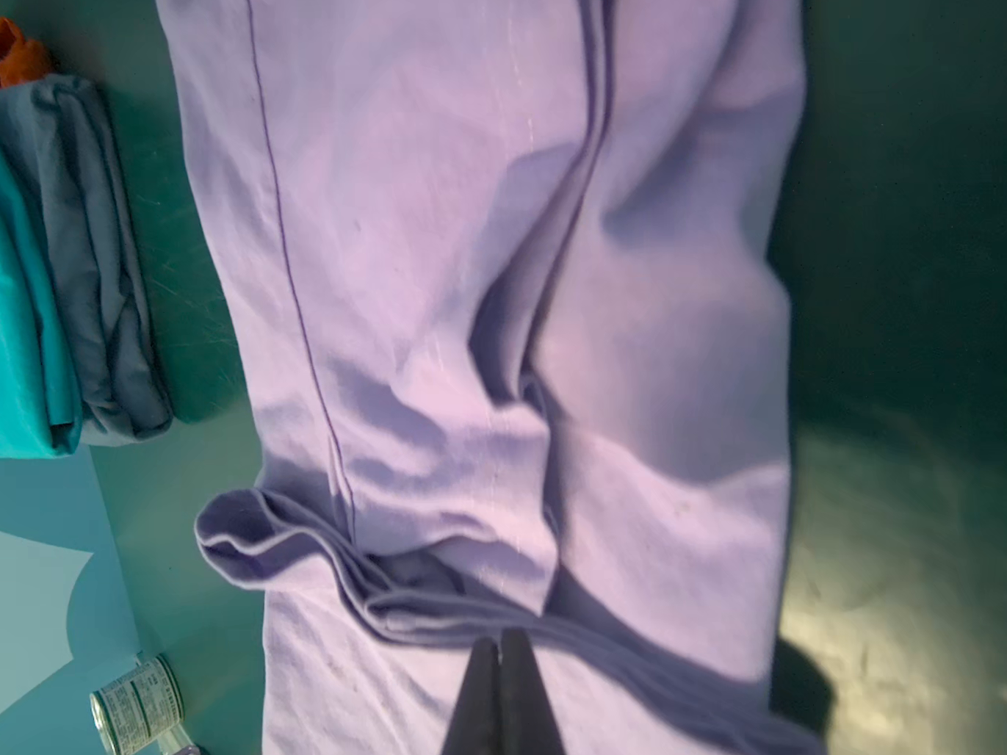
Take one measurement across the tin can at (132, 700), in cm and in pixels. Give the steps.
True span ≈ 6.9 cm
Endpoints: (119, 678), (154, 737)
Apparent span = √((154 - 119)² + (737 - 678)²) = 69 px
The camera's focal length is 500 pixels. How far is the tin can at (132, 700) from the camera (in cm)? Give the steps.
Depth = focal length · true span / apparent span = 500 · 6.9 / 69 = 50.0 cm
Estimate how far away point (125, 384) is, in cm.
30.3
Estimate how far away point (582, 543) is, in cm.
12.6
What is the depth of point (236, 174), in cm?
18.0
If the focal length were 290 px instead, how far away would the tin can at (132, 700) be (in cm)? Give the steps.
Depth = focal length · true span / apparent span = 290 · 6.9 / 69 = 29.0 cm
